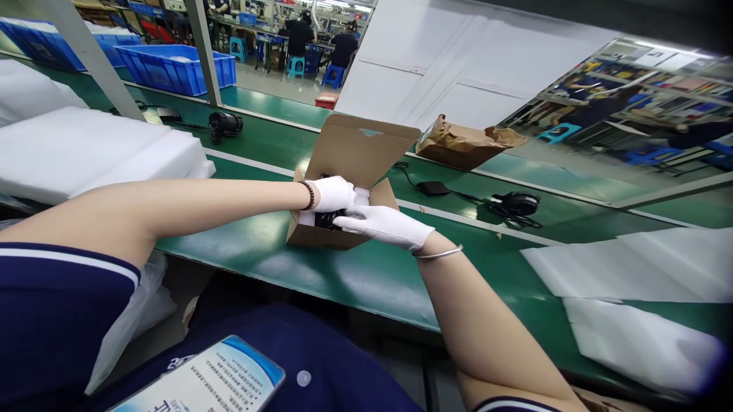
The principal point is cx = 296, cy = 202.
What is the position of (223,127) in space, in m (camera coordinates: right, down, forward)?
(-0.271, -0.372, 0.661)

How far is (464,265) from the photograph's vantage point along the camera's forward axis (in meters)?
0.204

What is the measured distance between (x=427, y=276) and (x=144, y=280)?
726 mm

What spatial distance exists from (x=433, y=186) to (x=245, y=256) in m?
0.716

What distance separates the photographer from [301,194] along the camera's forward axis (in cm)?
24.5

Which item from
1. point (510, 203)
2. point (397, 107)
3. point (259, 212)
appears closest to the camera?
point (259, 212)

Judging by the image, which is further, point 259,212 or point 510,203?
point 510,203

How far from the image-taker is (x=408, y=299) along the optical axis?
0.387m

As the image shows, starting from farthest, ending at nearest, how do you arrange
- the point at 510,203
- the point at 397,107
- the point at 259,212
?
the point at 397,107, the point at 510,203, the point at 259,212

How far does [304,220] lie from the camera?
1.051 feet

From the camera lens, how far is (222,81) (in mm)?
1011

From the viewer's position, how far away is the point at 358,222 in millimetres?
261

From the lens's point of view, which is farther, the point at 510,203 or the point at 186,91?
the point at 186,91

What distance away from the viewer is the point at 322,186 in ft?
0.923

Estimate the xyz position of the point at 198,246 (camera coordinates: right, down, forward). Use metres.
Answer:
(-0.221, 0.131, 0.404)

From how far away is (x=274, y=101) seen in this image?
174.23 inches

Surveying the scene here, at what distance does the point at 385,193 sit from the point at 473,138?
79.3 cm

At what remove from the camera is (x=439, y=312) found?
23.1 centimetres

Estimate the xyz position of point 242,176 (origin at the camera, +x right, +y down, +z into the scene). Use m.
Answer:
(-0.173, -0.111, 0.571)

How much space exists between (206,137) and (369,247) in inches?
31.10

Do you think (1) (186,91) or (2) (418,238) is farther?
(1) (186,91)

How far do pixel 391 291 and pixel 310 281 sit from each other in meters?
0.187

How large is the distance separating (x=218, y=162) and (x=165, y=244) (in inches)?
13.13
